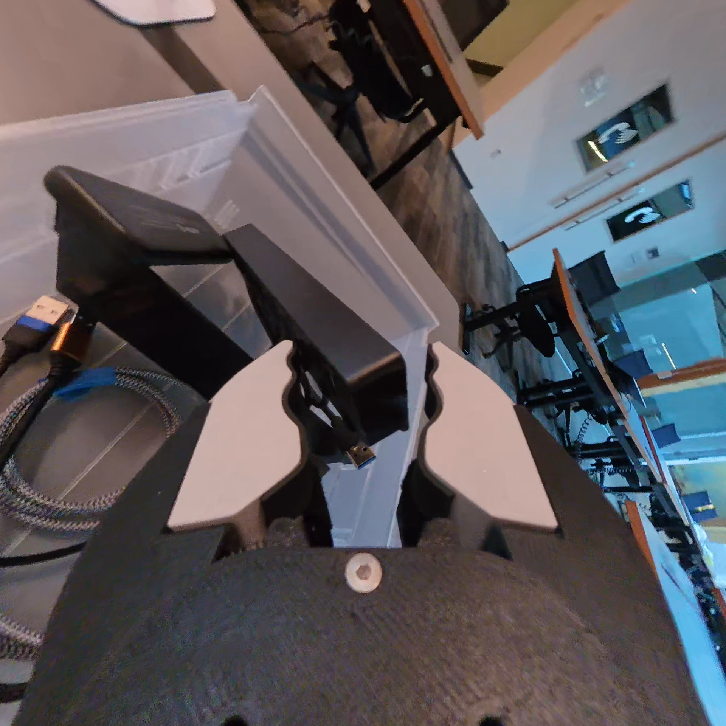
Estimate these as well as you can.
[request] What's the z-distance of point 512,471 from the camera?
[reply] 7.2 cm
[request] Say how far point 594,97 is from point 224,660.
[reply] 493.3 cm
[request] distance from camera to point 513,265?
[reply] 468.5 cm
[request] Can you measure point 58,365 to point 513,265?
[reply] 537.7 cm
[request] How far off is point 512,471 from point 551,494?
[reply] 0.8 cm
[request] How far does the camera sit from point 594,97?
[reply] 322.2 cm
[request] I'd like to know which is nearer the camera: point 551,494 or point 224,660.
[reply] Point 224,660
